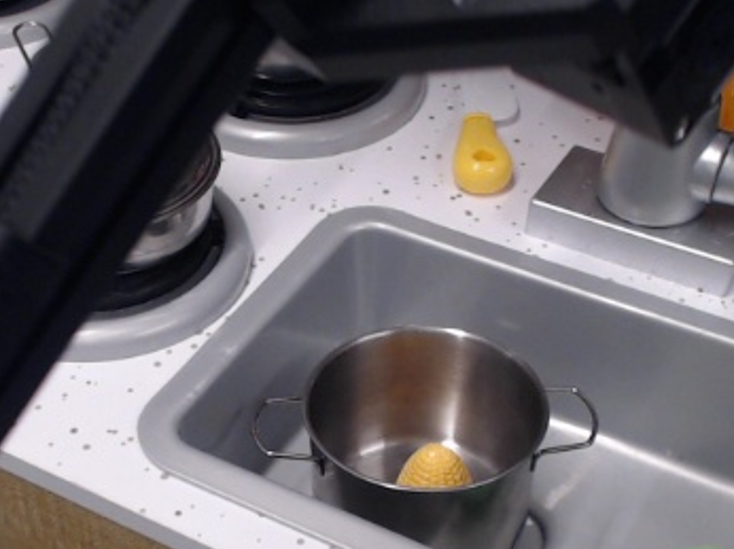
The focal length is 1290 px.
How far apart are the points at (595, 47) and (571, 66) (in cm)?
3.1
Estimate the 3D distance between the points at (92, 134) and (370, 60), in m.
0.04
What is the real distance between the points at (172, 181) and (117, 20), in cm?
2.4
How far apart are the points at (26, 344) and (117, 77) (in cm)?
4.0
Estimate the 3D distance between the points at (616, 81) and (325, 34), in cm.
4.6
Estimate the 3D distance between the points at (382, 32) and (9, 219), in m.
0.06
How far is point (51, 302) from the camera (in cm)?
18.7
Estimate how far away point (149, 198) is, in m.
0.19
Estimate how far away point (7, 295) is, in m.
0.18
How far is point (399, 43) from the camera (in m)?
0.18
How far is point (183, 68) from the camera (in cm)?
18.2
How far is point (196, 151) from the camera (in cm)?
19.2
